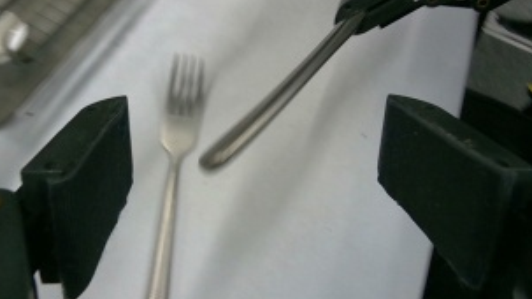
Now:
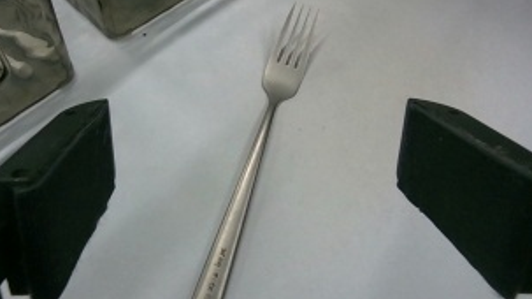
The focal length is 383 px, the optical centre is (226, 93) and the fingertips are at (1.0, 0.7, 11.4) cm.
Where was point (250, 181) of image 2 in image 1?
[166, 250]
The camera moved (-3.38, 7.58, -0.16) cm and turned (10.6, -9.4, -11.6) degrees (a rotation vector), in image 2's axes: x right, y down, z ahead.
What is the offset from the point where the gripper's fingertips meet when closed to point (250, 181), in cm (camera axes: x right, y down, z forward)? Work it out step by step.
Same point in image 1: (166, 250)
Lens distortion: small
Without the rotation = (166, 250) rotated by (-10.6, 9.4, 11.6) degrees = (186, 325)
Disparity in y = 325 − 181 = 144 px
Pixels from centre = 325 − 93 = 232 px
Depth = (focal length × move down − pixels from centre × move ahead) ÷ disparity = (383 × 7.58 − 232 × (-0.16)) ÷ 144 = (2903.14 − (-37.12)) ÷ 144 = 2940.26 ÷ 144 = 20.4 cm
Right of the camera = (x − centre x) × depth ÷ focal length = (250 − 226) × 20.4 ÷ 383 = 1.3 cm
Down from the camera = (y − centre y) × depth ÷ focal length = (181 − 93) × 20.4 ÷ 383 = 4.7 cm
Offset = (right, down, depth) − fingertips = (1.3, 4.7, 20.4) − (1.0, 0.7, 11.4) = (0.3, 4.0, 9.0) cm
Between the fingers? no
